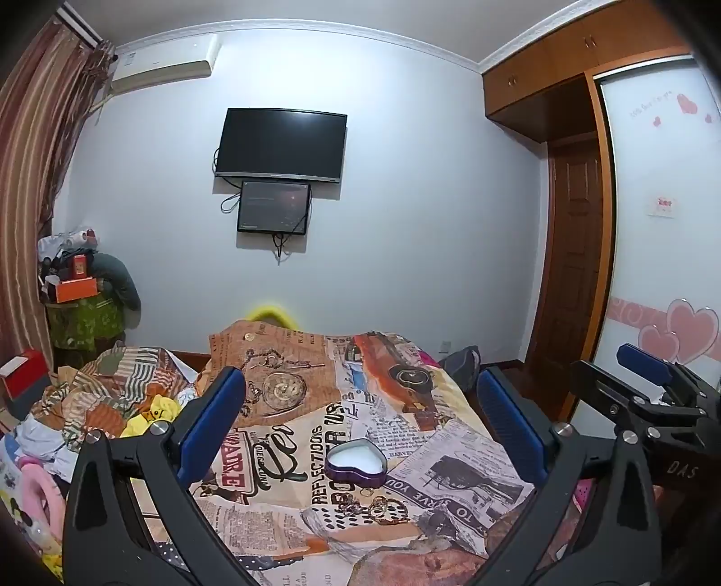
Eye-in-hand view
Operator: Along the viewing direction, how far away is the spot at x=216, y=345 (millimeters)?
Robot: 771 millimeters
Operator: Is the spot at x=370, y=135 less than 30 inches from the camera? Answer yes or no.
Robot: no
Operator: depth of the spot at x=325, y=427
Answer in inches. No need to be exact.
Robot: 19 inches
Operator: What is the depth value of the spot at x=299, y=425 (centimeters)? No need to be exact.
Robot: 52 centimeters
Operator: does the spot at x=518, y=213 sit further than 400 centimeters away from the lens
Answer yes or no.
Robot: no
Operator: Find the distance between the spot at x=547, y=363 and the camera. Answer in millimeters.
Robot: 1790 millimeters
